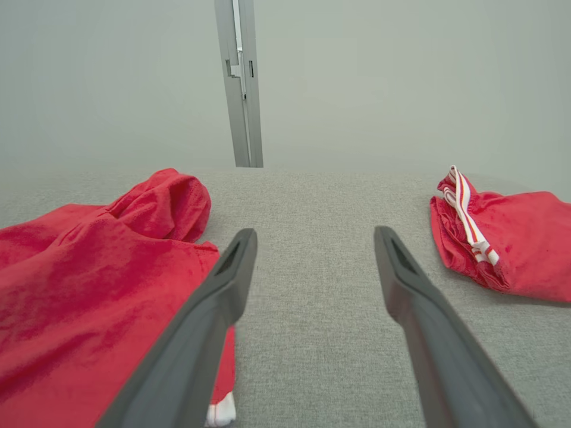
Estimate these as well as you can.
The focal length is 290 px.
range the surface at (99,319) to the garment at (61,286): 34 millimetres.
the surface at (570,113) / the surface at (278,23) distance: 730 millimetres.
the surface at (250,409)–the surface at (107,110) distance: 823 millimetres.
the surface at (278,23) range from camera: 627 millimetres.
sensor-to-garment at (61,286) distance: 207 millimetres.
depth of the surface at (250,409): 179 millimetres.
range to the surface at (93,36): 673 millimetres.
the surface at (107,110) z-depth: 765 millimetres.
